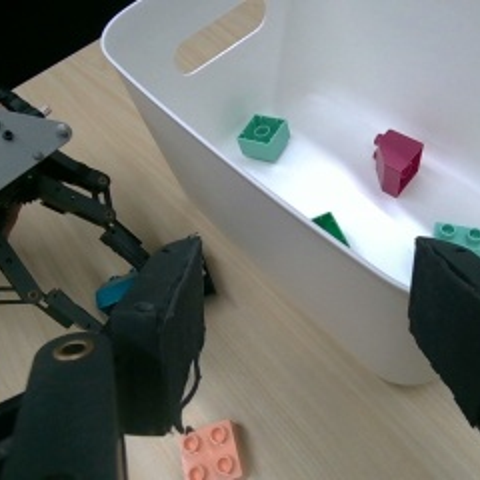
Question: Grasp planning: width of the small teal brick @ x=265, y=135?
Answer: Maybe 39 mm.

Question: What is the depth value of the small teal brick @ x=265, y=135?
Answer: The camera is 357 mm from the small teal brick @ x=265, y=135.

